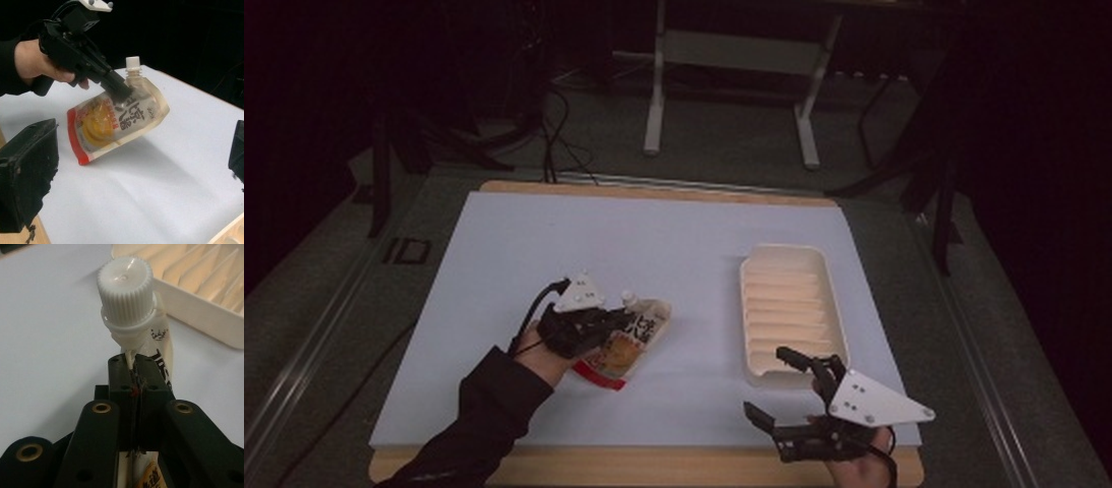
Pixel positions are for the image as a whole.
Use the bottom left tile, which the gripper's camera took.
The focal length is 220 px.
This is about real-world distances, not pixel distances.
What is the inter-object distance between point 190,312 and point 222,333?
1.78 inches

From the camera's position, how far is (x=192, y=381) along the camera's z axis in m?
0.245

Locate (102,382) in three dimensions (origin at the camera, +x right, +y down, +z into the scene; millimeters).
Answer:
(-21, 18, 234)

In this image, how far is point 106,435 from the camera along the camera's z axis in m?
0.060

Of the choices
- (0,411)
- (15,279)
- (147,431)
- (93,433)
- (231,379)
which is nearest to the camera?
(93,433)

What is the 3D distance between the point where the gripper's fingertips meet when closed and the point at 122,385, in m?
0.030

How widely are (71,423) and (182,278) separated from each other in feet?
0.702

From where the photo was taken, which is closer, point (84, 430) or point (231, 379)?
point (84, 430)

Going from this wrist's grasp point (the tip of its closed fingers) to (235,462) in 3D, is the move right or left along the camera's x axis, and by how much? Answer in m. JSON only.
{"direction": "right", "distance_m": 0.024}

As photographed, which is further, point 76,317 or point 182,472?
point 76,317

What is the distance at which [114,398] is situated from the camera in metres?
0.081

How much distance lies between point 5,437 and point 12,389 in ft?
0.167

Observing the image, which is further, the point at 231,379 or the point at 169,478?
the point at 231,379

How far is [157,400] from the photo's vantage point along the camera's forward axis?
8.1 cm

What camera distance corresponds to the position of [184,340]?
28.5 centimetres

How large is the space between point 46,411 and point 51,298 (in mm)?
182

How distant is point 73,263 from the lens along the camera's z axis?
1.256ft

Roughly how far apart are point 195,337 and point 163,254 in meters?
0.119

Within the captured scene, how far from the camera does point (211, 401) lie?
232 millimetres

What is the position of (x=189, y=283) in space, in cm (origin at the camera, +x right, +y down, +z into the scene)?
(8.6, -10.6, 28.8)

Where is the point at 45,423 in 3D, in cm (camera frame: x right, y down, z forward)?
(-7.1, 5.3, 19.9)

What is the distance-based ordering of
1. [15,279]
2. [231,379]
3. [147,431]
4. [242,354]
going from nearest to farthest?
[147,431], [231,379], [242,354], [15,279]

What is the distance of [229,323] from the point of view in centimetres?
25.5

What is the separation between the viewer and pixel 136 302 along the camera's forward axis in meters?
0.078

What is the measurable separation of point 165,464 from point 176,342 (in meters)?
0.222

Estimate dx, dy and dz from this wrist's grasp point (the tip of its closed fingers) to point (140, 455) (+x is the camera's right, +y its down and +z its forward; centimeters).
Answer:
(0.5, 2.9, -2.4)

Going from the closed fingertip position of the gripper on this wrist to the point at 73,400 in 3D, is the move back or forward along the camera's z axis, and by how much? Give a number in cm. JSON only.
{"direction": "forward", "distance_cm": 10.3}
